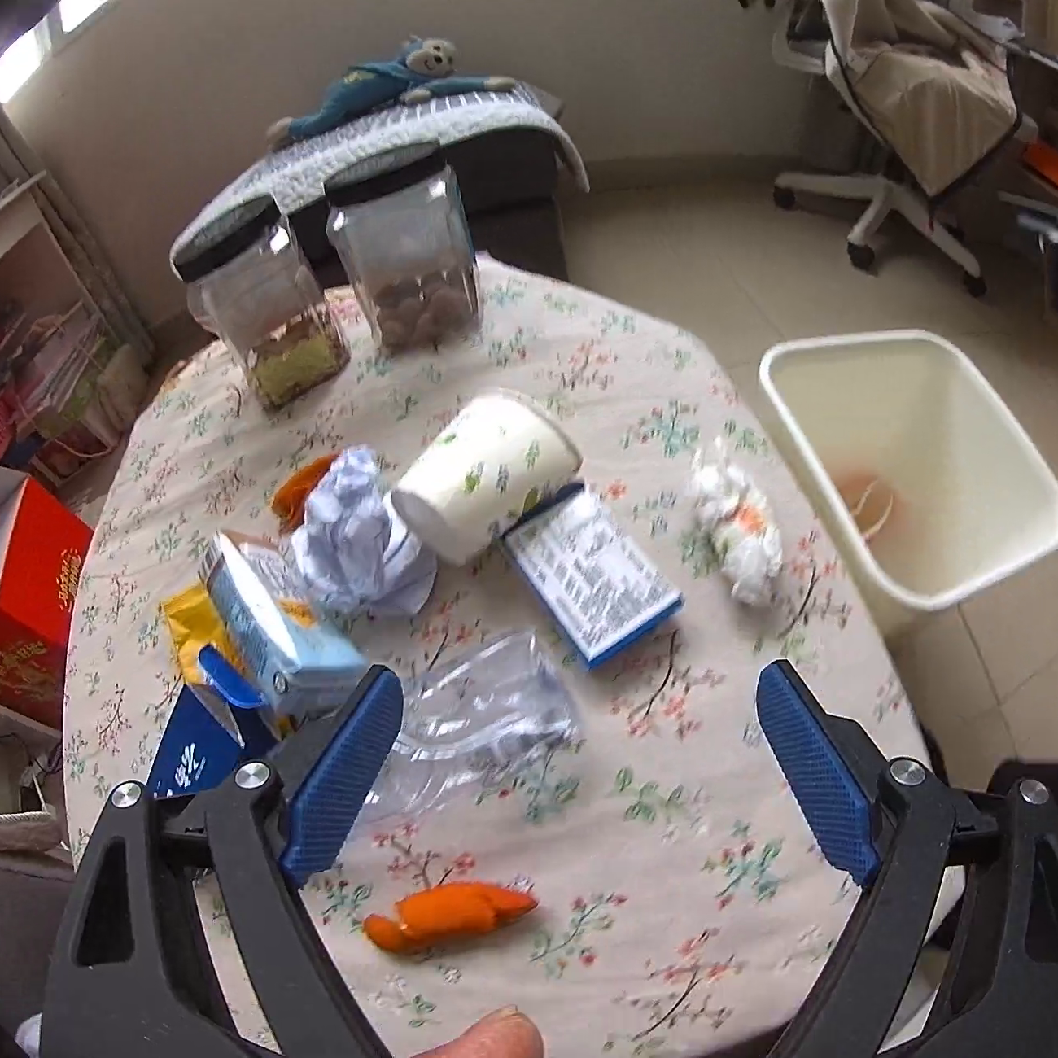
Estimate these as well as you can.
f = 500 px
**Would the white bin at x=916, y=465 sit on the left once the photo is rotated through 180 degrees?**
Yes.

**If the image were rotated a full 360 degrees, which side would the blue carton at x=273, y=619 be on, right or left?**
Left.

